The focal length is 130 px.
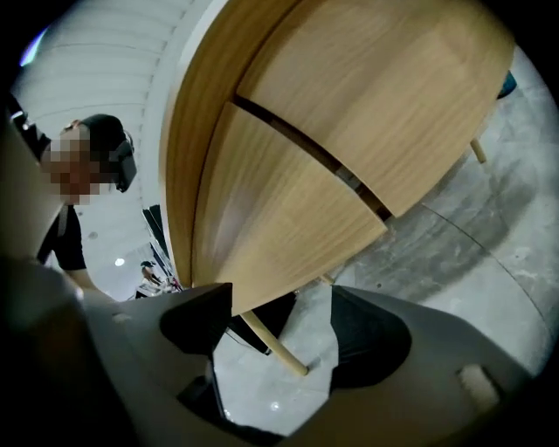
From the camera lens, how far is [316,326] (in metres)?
0.43

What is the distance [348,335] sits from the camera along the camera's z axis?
0.05m

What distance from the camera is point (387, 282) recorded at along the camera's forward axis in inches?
11.24

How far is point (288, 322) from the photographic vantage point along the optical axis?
0.61 metres

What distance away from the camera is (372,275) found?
0.35 m

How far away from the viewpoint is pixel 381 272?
0.33 m

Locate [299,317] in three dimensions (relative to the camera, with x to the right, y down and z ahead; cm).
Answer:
(8.7, 49.4, 57.8)

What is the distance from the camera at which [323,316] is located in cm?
44.7

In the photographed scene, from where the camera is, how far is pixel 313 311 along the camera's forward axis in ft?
1.75

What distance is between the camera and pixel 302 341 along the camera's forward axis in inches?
16.08
